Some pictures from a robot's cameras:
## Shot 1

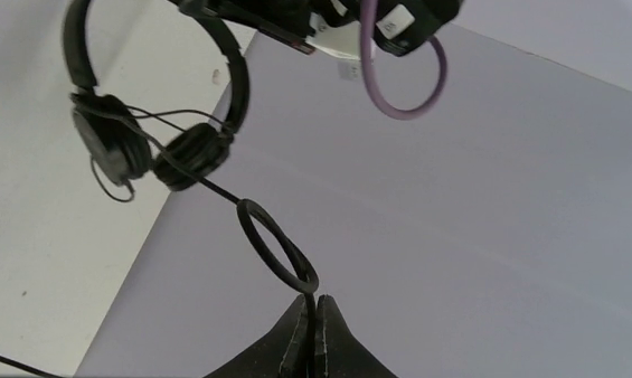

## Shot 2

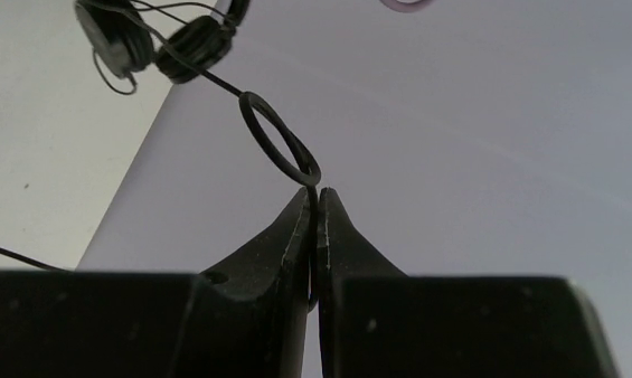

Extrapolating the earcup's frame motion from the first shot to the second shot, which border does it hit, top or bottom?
top

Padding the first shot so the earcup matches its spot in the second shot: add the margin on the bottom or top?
bottom

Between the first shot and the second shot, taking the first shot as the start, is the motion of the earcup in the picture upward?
yes

